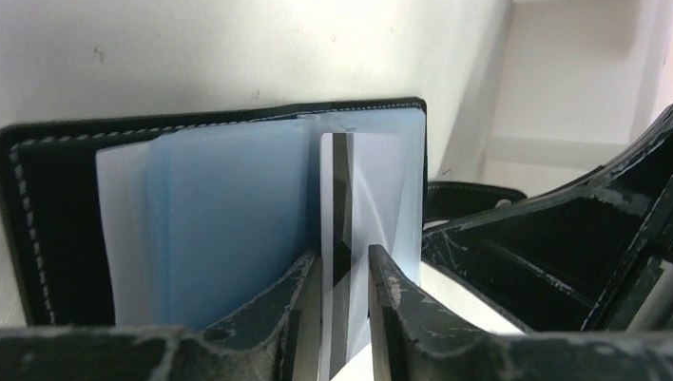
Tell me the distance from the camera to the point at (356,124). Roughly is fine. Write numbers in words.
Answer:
Fifteen centimetres
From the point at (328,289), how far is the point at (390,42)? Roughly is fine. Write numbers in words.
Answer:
Ten centimetres
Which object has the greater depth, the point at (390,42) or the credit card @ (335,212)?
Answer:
The point at (390,42)
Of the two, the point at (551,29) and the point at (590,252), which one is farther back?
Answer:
The point at (551,29)
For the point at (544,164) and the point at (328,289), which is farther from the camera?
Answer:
The point at (544,164)
